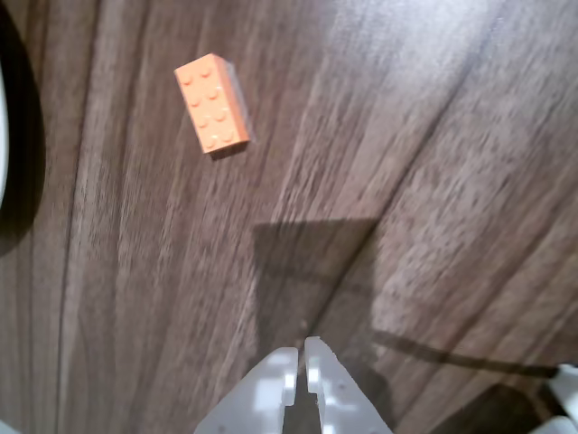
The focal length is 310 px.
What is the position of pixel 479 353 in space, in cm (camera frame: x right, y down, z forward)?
(9.0, 4.9, 13.2)

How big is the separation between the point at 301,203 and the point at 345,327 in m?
0.062

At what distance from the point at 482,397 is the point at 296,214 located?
11.4 cm

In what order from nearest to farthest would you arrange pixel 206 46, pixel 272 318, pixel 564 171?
1. pixel 564 171
2. pixel 206 46
3. pixel 272 318

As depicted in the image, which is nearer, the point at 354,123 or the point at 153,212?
the point at 354,123

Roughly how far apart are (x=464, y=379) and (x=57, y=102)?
23.5 centimetres

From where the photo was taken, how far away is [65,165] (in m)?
0.170

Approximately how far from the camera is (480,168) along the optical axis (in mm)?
116

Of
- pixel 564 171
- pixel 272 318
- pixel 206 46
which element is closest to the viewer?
pixel 564 171

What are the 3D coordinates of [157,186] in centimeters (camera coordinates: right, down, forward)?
(-5.4, -2.5, 15.8)

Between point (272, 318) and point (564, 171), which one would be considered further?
point (272, 318)

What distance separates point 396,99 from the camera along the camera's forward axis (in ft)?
0.386

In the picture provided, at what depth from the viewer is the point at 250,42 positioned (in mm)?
127

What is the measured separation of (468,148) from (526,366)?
0.093 meters

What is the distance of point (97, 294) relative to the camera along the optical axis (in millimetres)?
187

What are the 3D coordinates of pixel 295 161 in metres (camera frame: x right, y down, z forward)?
(0.014, -0.032, 0.134)

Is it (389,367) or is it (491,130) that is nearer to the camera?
(491,130)

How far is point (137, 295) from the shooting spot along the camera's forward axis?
0.179 m

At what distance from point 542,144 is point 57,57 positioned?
0.212m

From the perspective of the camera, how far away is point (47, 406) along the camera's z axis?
9.12 inches

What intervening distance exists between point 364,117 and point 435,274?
0.229 ft

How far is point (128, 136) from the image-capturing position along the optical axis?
0.509ft

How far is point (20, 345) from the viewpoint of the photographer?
0.730 ft
